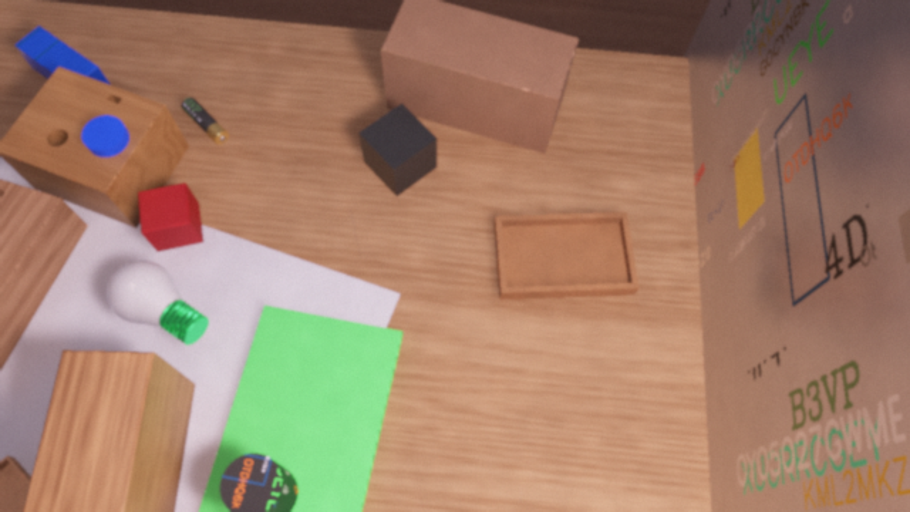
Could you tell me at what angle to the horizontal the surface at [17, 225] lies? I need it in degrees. 0
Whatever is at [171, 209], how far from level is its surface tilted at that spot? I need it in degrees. 0
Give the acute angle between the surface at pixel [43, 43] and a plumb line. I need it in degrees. 90
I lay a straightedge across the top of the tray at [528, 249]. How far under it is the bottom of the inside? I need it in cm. 1.1
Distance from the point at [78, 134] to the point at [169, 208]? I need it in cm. 9.0
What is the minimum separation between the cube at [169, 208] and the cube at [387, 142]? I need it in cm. 14.2
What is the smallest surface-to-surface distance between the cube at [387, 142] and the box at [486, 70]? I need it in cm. 2.0
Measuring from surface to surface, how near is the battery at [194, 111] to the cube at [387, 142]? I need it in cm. 12.0
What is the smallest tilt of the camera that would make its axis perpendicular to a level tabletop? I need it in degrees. 24
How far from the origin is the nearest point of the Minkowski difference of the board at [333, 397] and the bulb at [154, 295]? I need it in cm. 3.5
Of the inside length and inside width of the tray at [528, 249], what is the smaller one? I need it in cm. 5.8
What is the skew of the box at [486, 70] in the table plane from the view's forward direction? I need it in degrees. 75
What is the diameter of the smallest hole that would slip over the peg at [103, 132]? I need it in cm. 3.2
